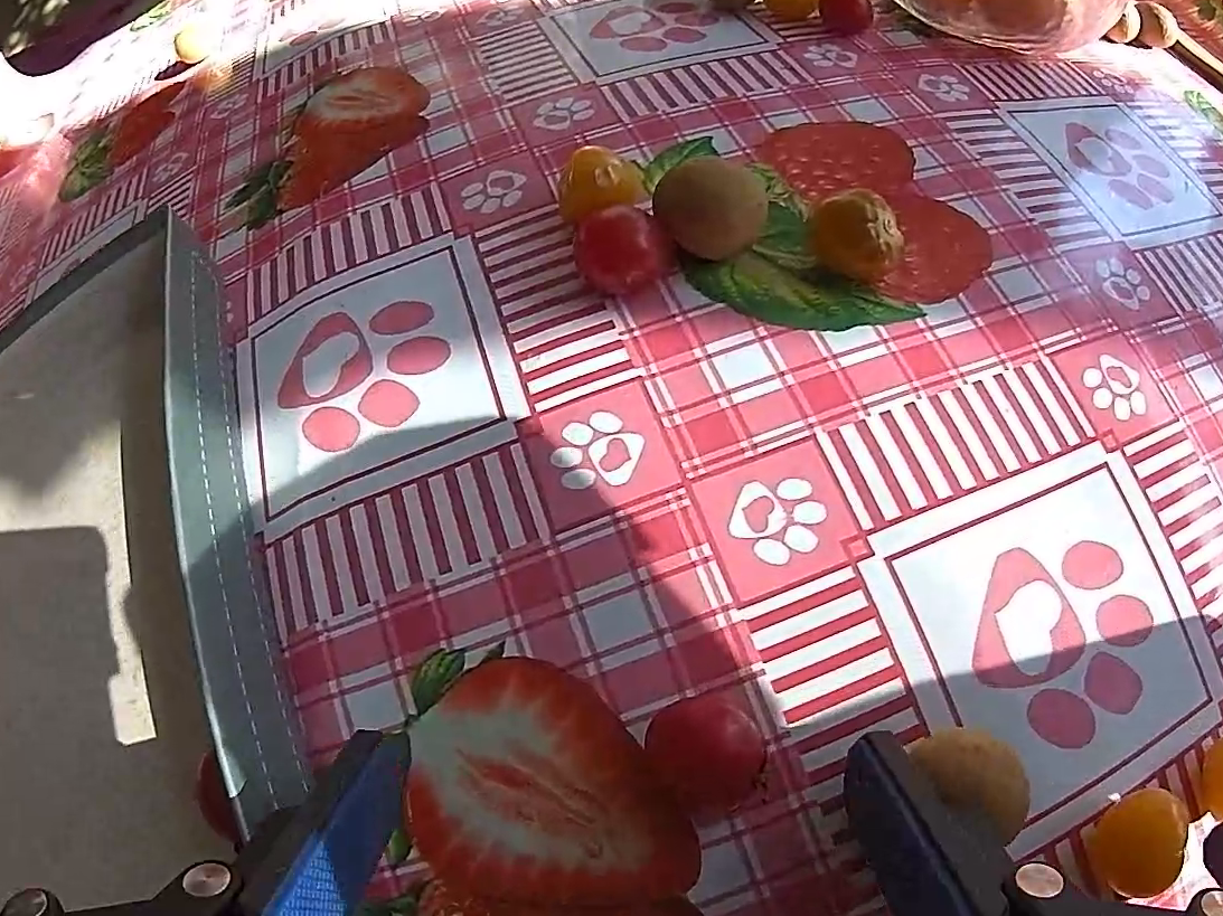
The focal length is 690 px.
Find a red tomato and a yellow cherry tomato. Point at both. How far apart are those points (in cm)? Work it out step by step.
Red tomato: pixel (705, 747), depth ≈ 11.2 cm
Yellow cherry tomato: pixel (593, 181), depth ≈ 15.5 cm
Difference across the image ≈ 12.7 cm
Depth difference = 15.5 - 11.2 = 4.3 cm
Total distance = sqrt(difference across the image^2 + depth difference^2) = sqrt(12.7^2 + 4.3^2) = 13.4 cm
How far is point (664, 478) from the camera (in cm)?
14.4
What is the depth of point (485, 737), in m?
0.13
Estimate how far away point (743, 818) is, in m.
0.12
